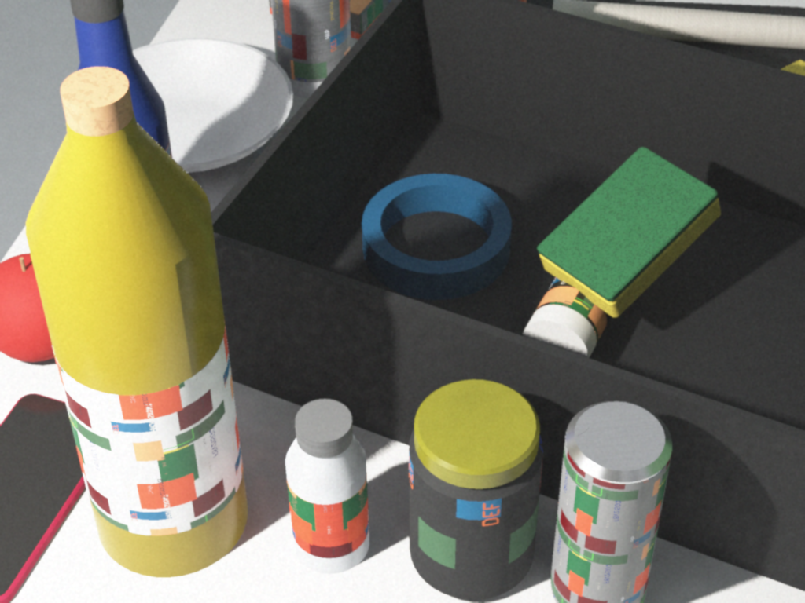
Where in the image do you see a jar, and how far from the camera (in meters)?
(474, 488), 0.797 meters

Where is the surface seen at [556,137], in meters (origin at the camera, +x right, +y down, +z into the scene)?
(0.112, -0.119, 1.126)

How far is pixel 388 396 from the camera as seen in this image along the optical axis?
0.92m

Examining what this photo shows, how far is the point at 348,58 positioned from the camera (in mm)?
1024

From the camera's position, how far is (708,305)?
1.02 meters

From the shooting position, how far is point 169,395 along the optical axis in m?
0.78

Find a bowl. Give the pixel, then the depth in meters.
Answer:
(216, 98), 1.183 meters

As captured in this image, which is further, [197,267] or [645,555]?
[645,555]

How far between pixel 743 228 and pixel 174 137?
0.42m

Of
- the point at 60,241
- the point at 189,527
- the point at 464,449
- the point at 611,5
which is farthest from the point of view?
the point at 611,5

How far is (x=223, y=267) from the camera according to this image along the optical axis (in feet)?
2.99

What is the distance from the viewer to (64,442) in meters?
0.94

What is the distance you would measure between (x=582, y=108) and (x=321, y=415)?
38.0 cm

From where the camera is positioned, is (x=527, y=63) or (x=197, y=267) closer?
(x=197, y=267)

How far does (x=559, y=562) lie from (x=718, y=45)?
549mm

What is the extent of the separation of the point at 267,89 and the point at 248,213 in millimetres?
243

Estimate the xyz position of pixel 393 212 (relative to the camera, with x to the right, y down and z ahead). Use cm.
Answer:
(-0.6, -6.2, 107.4)

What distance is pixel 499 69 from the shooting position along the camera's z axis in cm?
110.9

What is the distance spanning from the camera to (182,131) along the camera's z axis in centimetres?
115.5
